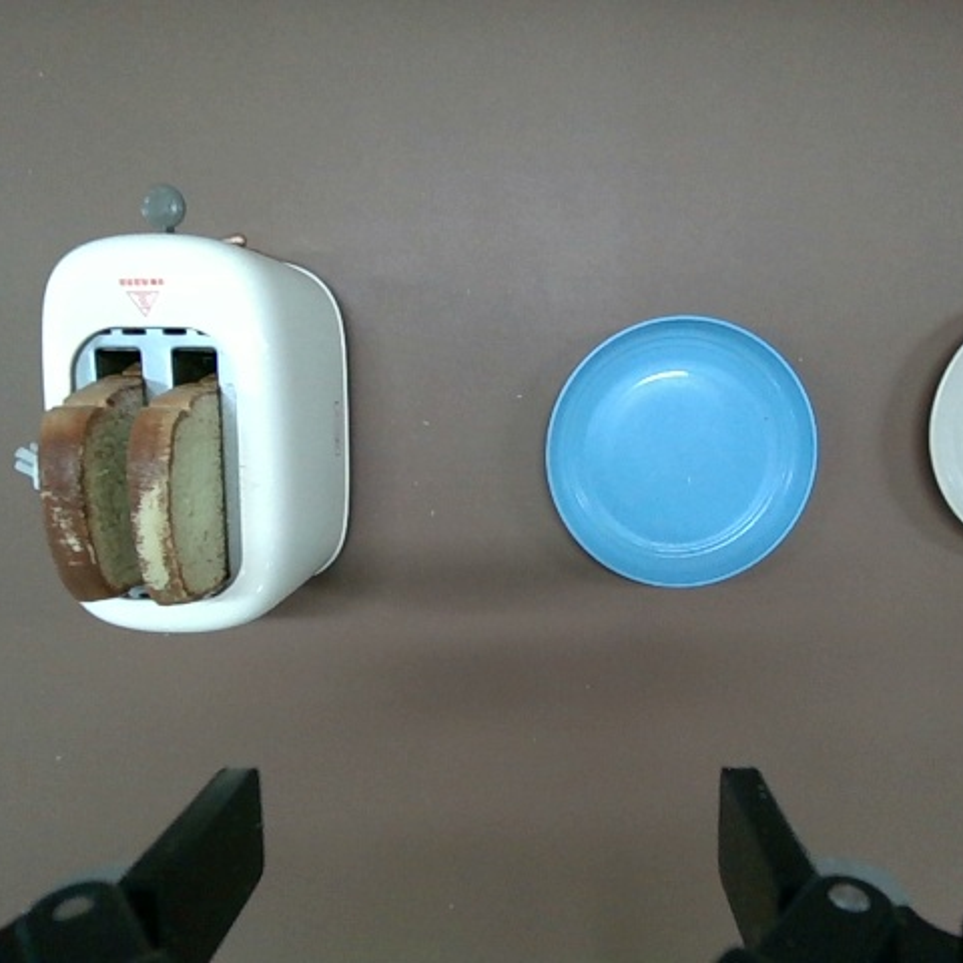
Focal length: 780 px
To centre the blue plate at (681, 456) in the photo, should the camera be panned right or left?
Answer: right
Which side of the frame should the arm head for if it wants to avoid the blue plate at (681, 456): left or right?
Answer: left
